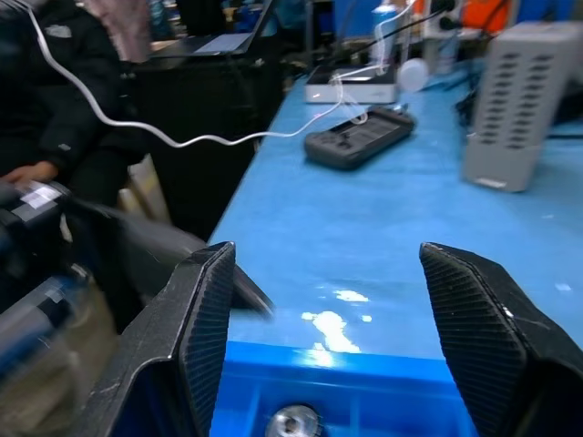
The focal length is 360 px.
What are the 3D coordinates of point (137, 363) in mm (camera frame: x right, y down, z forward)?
(-25, 24, 59)

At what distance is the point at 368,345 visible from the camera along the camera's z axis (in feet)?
0.851

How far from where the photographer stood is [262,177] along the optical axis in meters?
0.493

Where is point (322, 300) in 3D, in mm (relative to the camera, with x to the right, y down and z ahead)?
(29, 67, 301)

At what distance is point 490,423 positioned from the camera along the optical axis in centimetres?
7.0

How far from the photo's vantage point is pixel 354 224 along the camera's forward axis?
391mm

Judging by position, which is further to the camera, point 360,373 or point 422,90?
point 422,90

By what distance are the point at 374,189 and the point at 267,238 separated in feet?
0.522

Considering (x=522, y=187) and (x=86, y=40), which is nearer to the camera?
(x=522, y=187)

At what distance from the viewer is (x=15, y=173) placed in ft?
2.889

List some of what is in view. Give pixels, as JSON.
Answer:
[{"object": "person", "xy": [55, 92]}]

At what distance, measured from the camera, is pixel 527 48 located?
0.357 meters

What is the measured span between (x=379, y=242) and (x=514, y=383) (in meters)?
0.305

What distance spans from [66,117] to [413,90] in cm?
85.3

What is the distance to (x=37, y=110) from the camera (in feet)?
3.023

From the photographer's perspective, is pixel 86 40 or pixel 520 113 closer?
pixel 520 113

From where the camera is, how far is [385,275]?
0.324 meters

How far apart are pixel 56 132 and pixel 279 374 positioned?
95.8cm
